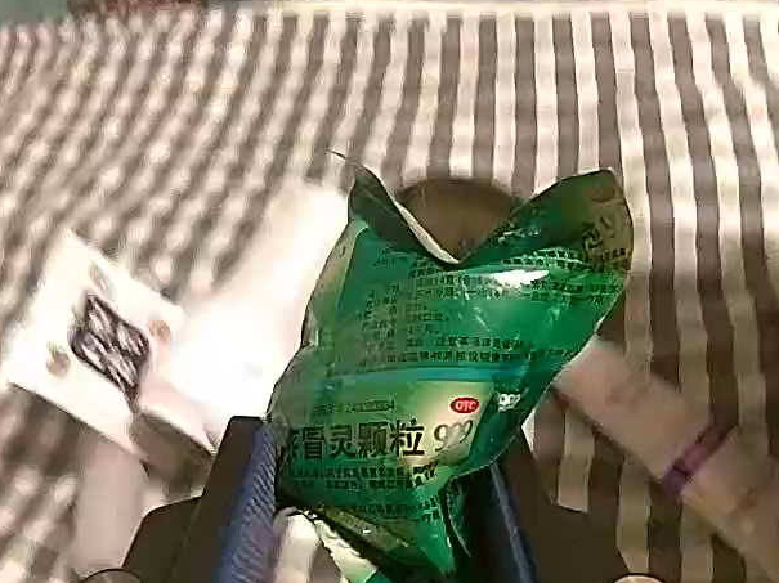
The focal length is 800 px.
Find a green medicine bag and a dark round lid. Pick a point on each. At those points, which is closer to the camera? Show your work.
Green medicine bag: at (442, 391), depth ≈ 10.6 cm
Dark round lid: at (455, 198), depth ≈ 24.3 cm
Depths: 10.6 < 24.3
Closer: green medicine bag
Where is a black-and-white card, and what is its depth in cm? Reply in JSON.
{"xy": [101, 333], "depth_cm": 24.0}
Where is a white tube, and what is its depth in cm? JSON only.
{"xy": [712, 469], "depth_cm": 20.3}
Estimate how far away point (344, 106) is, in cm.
37.2
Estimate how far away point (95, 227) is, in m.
0.331
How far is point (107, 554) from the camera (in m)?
0.203
